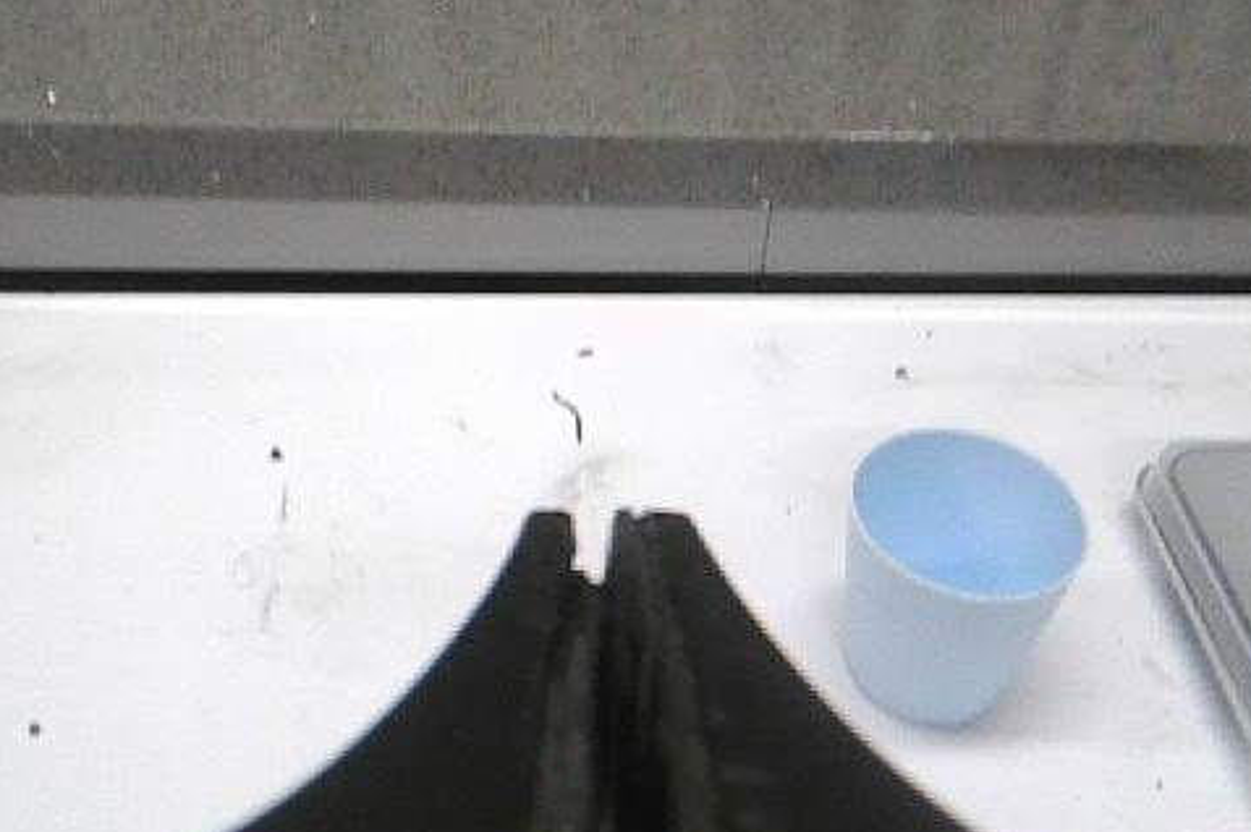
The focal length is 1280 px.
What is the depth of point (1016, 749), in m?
0.441
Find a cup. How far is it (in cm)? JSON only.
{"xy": [967, 532], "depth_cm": 46.3}
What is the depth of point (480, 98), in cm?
59.4
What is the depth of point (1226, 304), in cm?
64.4
